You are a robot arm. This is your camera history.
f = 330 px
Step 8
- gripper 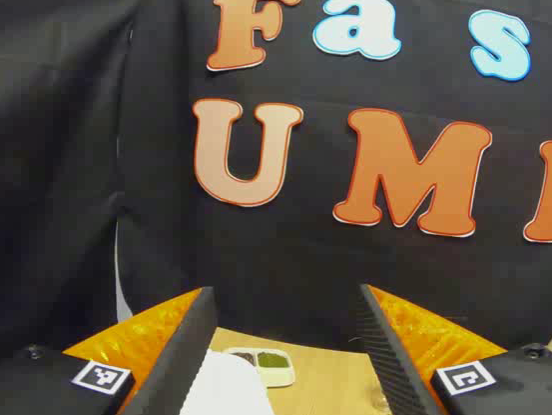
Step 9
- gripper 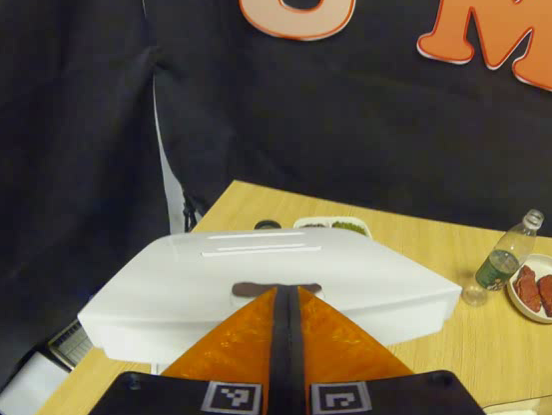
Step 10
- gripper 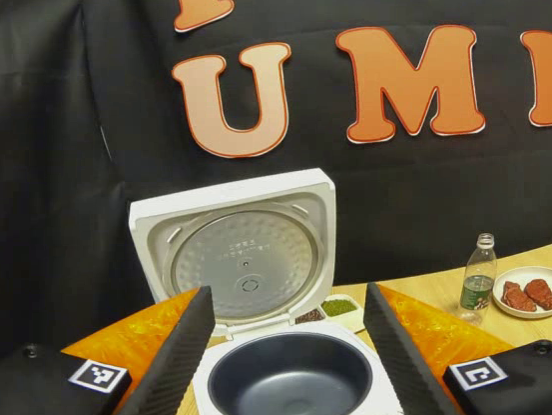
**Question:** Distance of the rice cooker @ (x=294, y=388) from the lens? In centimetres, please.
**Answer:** 41.7cm

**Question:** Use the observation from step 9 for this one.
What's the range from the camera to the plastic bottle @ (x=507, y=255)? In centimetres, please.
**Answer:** 38.1cm

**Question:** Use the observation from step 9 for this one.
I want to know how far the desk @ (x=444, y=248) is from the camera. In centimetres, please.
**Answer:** 61.5cm

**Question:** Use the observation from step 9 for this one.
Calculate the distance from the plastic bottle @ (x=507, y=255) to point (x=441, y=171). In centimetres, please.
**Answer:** 33.3cm

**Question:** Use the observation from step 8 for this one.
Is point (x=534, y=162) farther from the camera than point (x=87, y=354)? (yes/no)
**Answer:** Yes

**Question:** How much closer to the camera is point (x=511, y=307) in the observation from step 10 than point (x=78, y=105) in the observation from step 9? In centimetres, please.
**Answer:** 12.5cm

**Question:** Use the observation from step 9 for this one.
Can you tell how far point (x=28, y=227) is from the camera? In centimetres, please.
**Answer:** 57.6cm

